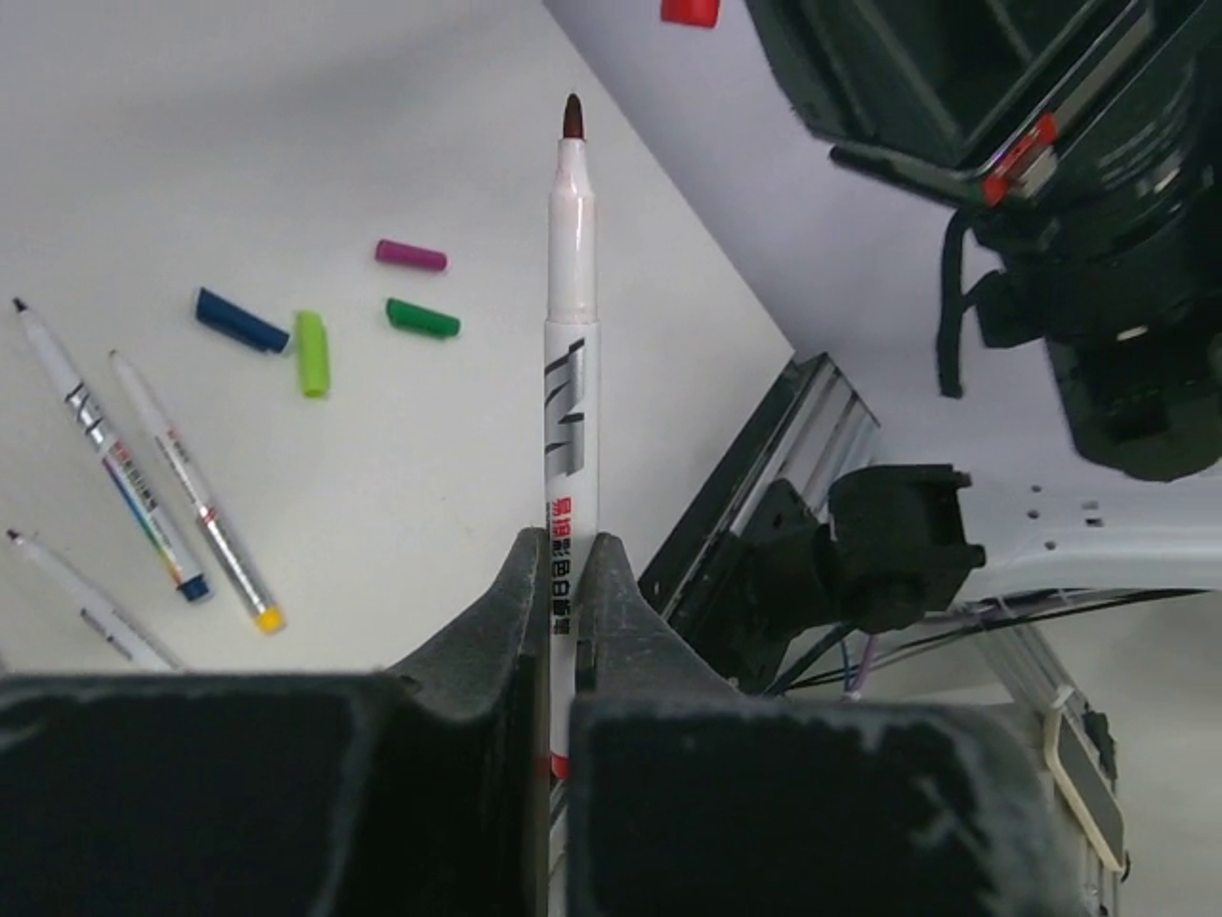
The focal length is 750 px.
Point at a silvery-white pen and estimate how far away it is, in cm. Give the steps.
Pixel: (222, 539)
Endpoints: (115, 352), (275, 630)
Apparent span = sqrt((275 - 115)^2 + (630 - 352)^2) = 321 px
True span ≈ 13.1 cm
Distance = focal length * true span / apparent span = 750 * 13.1 / 321 = 30.6 cm
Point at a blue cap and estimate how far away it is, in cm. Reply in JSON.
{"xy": [218, 314], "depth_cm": 33.1}
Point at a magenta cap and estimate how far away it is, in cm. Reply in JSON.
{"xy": [392, 253], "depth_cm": 40.8}
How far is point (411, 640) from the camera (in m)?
0.344
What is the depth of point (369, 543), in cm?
34.8
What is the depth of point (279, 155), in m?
0.391
